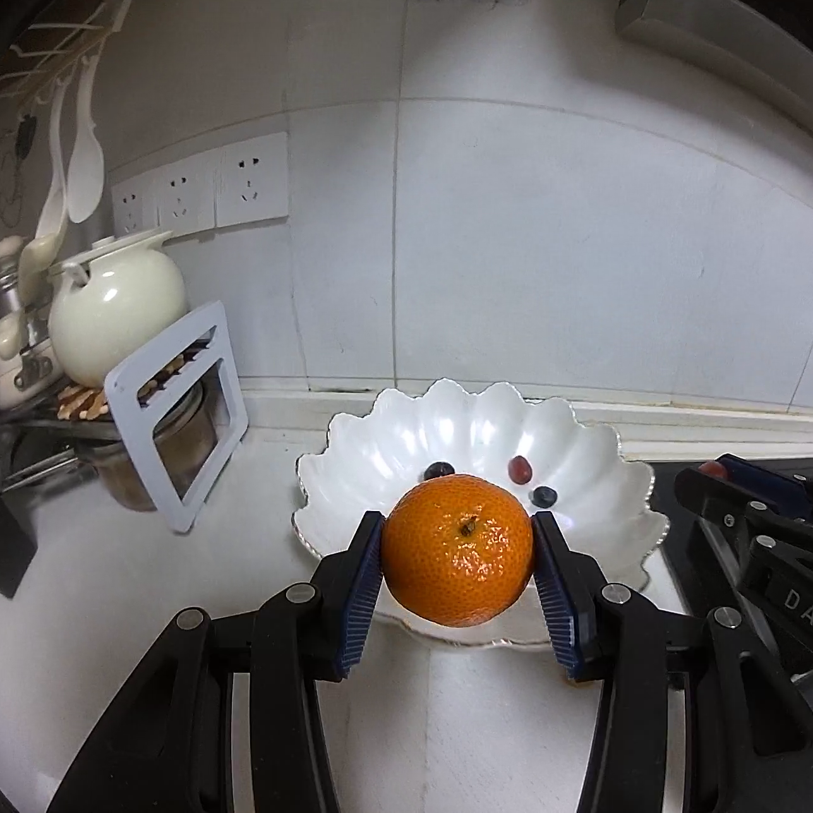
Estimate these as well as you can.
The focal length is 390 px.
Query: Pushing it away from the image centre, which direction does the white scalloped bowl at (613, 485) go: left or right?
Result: right
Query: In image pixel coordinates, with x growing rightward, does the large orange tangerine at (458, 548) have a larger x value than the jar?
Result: yes
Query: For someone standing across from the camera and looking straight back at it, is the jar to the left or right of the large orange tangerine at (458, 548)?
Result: right
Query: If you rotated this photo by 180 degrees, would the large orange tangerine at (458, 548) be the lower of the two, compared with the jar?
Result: no
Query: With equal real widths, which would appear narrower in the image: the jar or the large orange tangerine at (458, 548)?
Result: the jar
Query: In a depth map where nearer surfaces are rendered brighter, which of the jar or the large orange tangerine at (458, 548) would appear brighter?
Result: the large orange tangerine
